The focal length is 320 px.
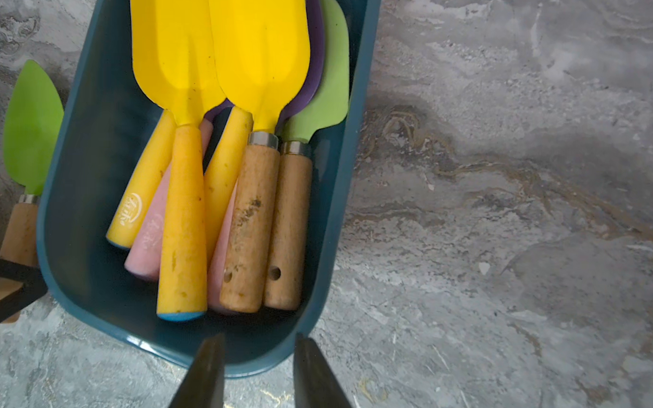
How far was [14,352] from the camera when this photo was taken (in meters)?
0.221

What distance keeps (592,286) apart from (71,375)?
320 mm

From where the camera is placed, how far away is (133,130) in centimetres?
20.0

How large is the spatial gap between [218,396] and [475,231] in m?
0.160

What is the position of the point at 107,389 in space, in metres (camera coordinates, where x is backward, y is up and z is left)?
(-0.210, -0.120, 0.152)

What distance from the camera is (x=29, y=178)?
0.225m

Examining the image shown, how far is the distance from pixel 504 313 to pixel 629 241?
0.065m

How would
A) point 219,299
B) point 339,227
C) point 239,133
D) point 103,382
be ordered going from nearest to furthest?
1. point 339,227
2. point 219,299
3. point 239,133
4. point 103,382

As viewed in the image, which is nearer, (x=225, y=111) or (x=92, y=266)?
(x=92, y=266)

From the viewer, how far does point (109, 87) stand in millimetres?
178

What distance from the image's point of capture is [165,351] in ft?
0.455

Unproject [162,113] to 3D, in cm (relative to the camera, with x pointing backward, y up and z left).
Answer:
(-21.0, 6.1, 11.8)

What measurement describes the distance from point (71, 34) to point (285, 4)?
224 mm

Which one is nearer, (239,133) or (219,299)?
(219,299)

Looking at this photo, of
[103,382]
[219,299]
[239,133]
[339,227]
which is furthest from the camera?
[103,382]

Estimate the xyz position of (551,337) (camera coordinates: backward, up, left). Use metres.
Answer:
(-0.190, -0.059, -0.106)

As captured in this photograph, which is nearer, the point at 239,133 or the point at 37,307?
the point at 239,133

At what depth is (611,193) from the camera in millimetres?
193

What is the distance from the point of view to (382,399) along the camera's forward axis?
19.5 cm

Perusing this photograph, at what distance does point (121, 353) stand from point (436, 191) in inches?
9.02

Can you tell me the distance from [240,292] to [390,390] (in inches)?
3.93

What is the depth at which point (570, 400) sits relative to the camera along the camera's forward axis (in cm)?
18.8

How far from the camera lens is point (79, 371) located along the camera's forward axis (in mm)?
214
